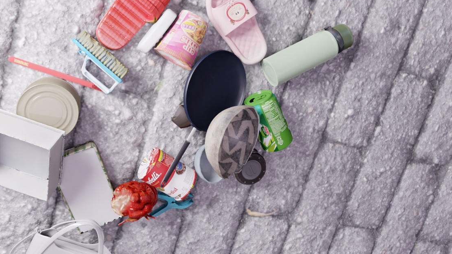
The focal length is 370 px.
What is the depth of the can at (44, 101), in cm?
80.8
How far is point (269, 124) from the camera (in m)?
0.906
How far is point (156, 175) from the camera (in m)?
0.867
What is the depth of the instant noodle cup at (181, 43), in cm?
84.2
